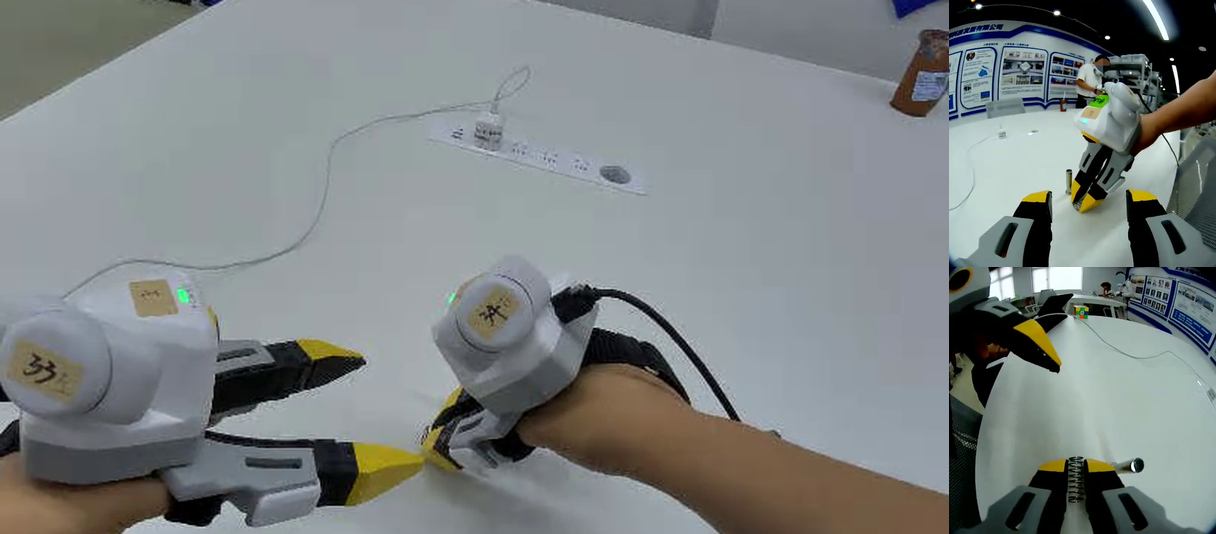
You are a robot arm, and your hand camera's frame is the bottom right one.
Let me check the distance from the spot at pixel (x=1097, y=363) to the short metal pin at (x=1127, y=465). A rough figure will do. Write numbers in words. Nineteen centimetres.
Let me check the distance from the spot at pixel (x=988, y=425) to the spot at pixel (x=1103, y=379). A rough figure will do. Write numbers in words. Twenty centimetres.
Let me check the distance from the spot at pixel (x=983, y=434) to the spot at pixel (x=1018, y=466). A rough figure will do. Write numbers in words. Eight centimetres.
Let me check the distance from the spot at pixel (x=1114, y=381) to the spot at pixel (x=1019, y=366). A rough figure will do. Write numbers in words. Nineteen centimetres.
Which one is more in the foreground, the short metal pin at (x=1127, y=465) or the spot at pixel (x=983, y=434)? The short metal pin at (x=1127, y=465).
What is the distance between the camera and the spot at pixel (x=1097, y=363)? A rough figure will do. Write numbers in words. Twenty-two centimetres.
